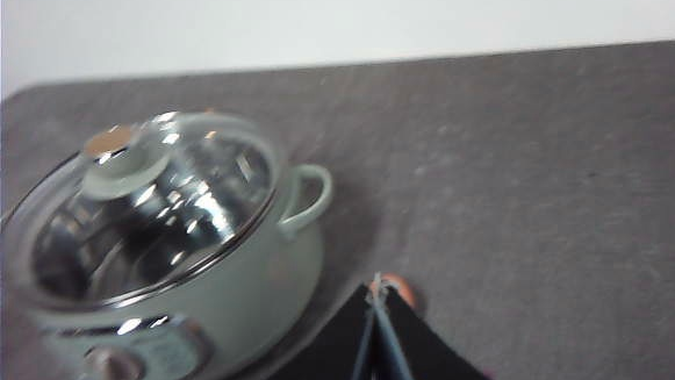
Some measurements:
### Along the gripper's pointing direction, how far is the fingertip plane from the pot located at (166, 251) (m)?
0.348 meters

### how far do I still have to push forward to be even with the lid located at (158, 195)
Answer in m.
0.348 meters

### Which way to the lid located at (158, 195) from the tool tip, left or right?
left

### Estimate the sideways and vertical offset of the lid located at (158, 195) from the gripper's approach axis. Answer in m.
left by 0.209 meters, then down by 0.108 meters

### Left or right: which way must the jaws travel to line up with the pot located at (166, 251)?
left

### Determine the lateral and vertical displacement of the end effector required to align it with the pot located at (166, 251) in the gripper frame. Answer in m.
left by 0.211 meters, then down by 0.168 meters

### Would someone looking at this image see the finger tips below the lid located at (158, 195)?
yes

